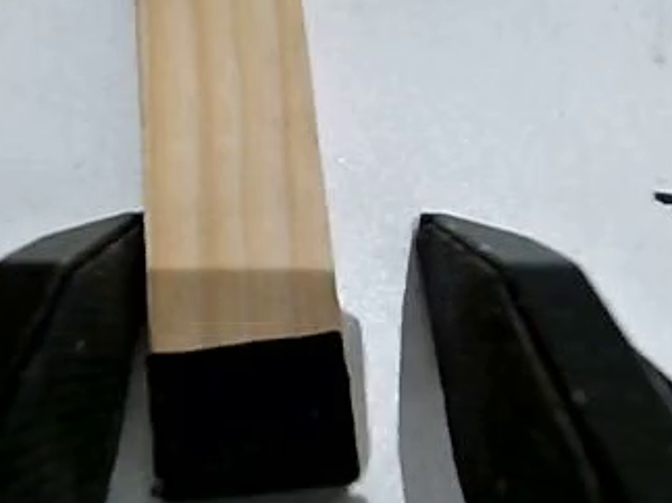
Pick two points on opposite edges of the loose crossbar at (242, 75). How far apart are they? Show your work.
Actual size ≈ 2.6 cm
Edge pixels: (140, 80), (310, 72)
Size in pixels = sqrt((310 - 140)^2 + (80 - 72)^2) = 170 px
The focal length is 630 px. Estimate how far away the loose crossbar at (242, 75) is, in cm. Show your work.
Distance from the camera = focal length * actual size / size in pixels = 630 * 2.6 / 170 = 9.6 cm
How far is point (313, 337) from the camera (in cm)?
8.5
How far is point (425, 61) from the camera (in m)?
0.106
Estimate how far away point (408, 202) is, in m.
0.100
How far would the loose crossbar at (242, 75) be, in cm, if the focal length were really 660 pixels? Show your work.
Distance from the camera = focal length * actual size / size in pixels = 660 * 2.6 / 170 = 10.1 cm
